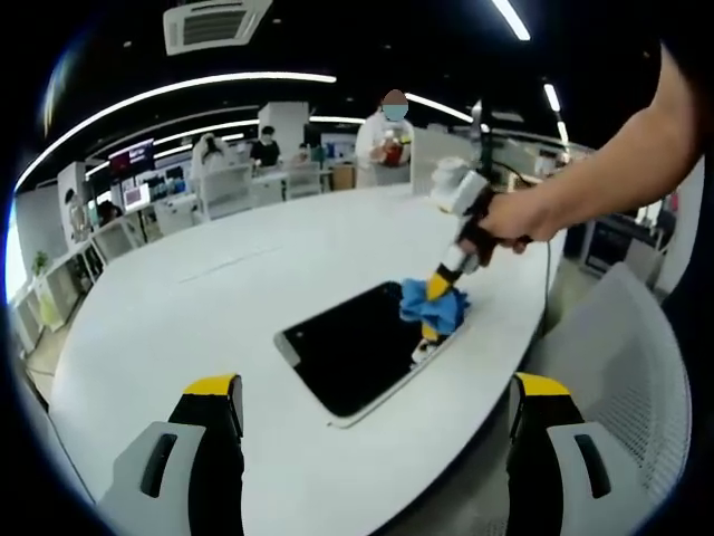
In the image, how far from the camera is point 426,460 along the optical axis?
0.157 meters

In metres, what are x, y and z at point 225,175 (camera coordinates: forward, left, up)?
(1.620, 1.233, 0.823)

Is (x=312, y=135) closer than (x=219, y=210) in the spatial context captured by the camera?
No

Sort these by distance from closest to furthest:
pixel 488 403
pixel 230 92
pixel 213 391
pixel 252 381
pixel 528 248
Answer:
pixel 213 391, pixel 488 403, pixel 252 381, pixel 528 248, pixel 230 92

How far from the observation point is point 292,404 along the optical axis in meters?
0.211

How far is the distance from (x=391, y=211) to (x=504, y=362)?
740 mm

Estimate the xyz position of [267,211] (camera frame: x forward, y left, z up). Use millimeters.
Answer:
(987, 474, 279)

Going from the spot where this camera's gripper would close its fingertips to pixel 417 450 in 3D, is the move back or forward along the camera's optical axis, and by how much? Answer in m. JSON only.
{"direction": "forward", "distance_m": 0.043}

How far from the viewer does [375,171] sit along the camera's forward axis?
159.7 cm

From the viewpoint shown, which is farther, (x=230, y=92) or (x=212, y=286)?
(x=230, y=92)

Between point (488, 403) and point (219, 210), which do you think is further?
point (219, 210)

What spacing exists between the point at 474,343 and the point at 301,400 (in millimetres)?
227

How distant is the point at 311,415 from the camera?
20.1 centimetres

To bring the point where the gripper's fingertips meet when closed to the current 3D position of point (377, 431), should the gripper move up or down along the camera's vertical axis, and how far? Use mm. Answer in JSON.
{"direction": "down", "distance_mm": 100}

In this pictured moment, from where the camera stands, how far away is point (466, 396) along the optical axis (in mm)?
215

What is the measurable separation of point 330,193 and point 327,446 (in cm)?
128.9

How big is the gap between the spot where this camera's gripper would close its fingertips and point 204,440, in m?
0.092

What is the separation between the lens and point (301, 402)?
214mm

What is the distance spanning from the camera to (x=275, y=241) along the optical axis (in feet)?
2.070

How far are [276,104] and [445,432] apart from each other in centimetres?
657.2

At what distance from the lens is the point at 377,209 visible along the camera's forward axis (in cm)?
94.1

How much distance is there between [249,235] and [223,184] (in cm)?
141.7

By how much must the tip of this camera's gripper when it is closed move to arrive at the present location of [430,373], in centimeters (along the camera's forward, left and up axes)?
(12.5, -7.1, -6.5)

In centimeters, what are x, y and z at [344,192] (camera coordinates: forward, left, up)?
(131.9, 15.5, 46.4)

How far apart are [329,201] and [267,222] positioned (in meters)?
0.382

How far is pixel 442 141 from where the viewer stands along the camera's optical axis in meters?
1.159

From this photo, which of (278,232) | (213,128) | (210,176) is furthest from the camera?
(213,128)
